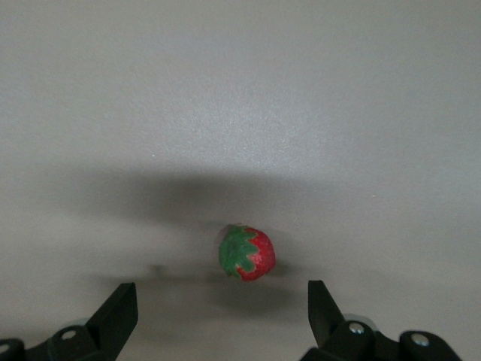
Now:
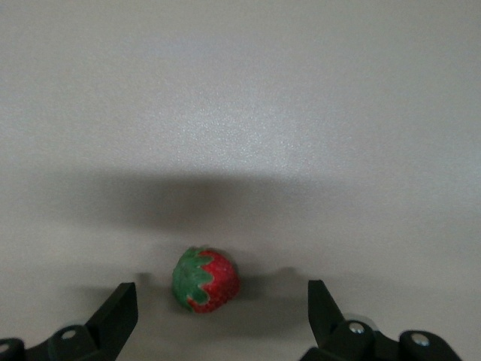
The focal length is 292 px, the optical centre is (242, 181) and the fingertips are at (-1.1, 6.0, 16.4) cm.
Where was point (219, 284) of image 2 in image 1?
[263, 256]
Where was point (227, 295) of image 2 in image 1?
[268, 266]
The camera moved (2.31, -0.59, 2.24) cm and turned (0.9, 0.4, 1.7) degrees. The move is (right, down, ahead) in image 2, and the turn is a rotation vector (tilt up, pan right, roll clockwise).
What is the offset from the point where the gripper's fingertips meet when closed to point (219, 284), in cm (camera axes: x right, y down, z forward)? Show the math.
In image 1: (263, 256)
Lens distortion: small
Corrected for the turn = (263, 256) rotated by (-0.9, -0.4, -1.7) degrees = (263, 260)
Disparity in x = 263 - 219 = 44 px
Pixels from centre = 263 - 242 = 21 px
Depth = (focal length * move right - pixels from centre * move ahead) / disparity = (292 * 2.31 - 21 * 2.24) / 44 = (674.52 - 47.04) / 44 = 627.48 / 44 = 14.3 cm
Right of the camera = (x - centre x) * depth / focal length = (219 - 242) * 14.3 / 292 = -1.1 cm
Down from the camera = (y - centre y) * depth / focal length = (284 - 181) * 14.3 / 292 = 5.0 cm
Offset = (right, down, depth) - fingertips = (-1.1, 5.0, 14.3) - (-1.1, 6.0, 16.4) = (0.0, -1.0, -2.1) cm
Is that point where the fingertips would close? maybe
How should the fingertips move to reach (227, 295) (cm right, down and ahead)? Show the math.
In image 1: (268, 266)
Lens distortion: small
Corrected for the turn = (268, 266) rotated by (-0.9, -0.4, -1.7) degrees = (269, 270)
Disparity in x = 269 - 227 = 42 px
Pixels from centre = 269 - 242 = 27 px
Depth = (focal length * move right - pixels from centre * move ahead) / disparity = (292 * 2.31 - 27 * 2.24) / 42 = (674.52 - 60.48) / 42 = 614.04 / 42 = 14.6 cm
Right of the camera = (x - centre x) * depth / focal length = (227 - 242) * 14.6 / 292 = -0.8 cm
Down from the camera = (y - centre y) * depth / focal length = (295 - 181) * 14.6 / 292 = 5.7 cm
Offset = (right, down, depth) - fingertips = (-0.8, 5.7, 14.6) - (-1.1, 6.0, 16.4) = (0.3, -0.3, -1.8) cm
Is that point where the fingertips would close? yes
